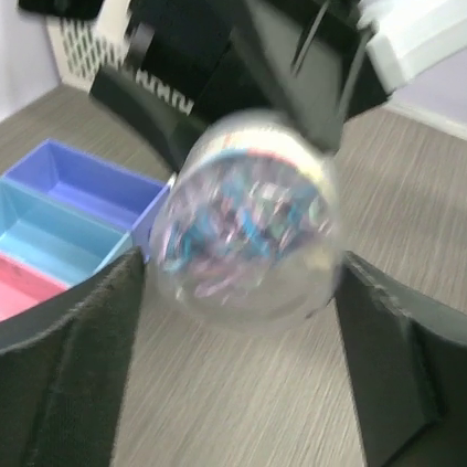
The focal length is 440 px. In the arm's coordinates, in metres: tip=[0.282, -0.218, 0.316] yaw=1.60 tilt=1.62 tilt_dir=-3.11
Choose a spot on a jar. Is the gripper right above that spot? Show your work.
Jar: at (246, 220)
Going straight down, the gripper lands at: (242, 257)
Gap right in the picture ~ 0.000 m
Gap up in the picture ~ -0.006 m, ignoring height (the point only appears above the landing spot because of the viewpoint)
Picture right, in the arm's axes = (cos(yaw), sin(yaw)) = (cos(1.60), sin(1.60)) = (-0.029, 1.000)
Picture up, in the arm's axes = (-sin(yaw), cos(yaw)) = (-1.000, -0.029)
Move = gap right * picture right + gap up * picture up = 0.000 * (-0.029, 1.000) + (-0.006) * (-1.000, -0.029) = (0.006, 0.000) m
Target = tip + move = (0.282, -0.218) + (0.006, 0.000) = (0.288, -0.218) m
Distance to move = sqrt(0.006**2 + 0.000**2) = 0.006 m
Lined up (within 0.02 m)? 0.006 < 0.02, so yes
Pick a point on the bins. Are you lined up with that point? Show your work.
Bins: at (20, 230)
Going straight down, the gripper lands at: (242, 257)
Gap right in the picture ~ -0.245 m
Gap up in the picture ~ 0.231 m
Picture right, in the arm's axes = (cos(yaw), sin(yaw)) = (cos(1.60), sin(1.60)) = (-0.029, 1.000)
Picture up, in the arm's axes = (-sin(yaw), cos(yaw)) = (-1.000, -0.029)
Move = gap right * picture right + gap up * picture up = -0.245 * (-0.029, 1.000) + 0.231 * (-1.000, -0.029) = (-0.224, -0.252) m
Target = tip + move = (0.282, -0.218) + (-0.224, -0.252) = (0.058, -0.470) m
Distance to move = sqrt((-0.224)**2 + (-0.252)**2) = 0.337 m
Lined up (within 0.02 m)? 0.337 >= 0.02, so no
